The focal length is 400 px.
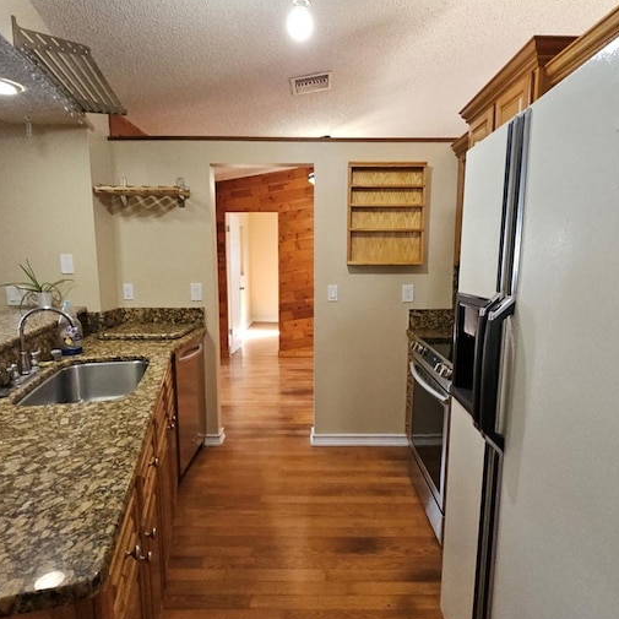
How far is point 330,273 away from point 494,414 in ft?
6.62

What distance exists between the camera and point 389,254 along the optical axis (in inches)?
113

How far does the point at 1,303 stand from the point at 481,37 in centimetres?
328

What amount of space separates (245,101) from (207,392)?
2108mm

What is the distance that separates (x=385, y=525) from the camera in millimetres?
2099

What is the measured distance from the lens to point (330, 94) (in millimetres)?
2818

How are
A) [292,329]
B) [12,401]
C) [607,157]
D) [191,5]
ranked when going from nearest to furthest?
1. [607,157]
2. [12,401]
3. [191,5]
4. [292,329]

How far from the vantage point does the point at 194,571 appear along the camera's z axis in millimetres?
1802

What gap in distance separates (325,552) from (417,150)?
2.57 metres

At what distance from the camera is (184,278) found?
295cm

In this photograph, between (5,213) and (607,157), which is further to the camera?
(5,213)

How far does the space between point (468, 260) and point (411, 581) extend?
1452mm

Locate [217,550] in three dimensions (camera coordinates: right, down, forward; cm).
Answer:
(-45, 120, 193)

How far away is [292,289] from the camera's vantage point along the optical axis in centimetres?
607

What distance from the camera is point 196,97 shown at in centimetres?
280

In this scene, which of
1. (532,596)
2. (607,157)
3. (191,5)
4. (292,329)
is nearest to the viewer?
(607,157)

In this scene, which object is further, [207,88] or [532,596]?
[207,88]

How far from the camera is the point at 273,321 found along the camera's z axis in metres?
9.22

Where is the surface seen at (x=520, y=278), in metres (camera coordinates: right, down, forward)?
(0.50, -0.07, 0.93)

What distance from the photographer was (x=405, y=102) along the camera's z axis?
300 cm

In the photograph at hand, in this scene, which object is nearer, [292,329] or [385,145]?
[385,145]

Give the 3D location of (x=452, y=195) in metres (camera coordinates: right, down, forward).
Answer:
(1.02, -0.80, 2.82)

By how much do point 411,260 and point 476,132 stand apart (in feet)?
3.02
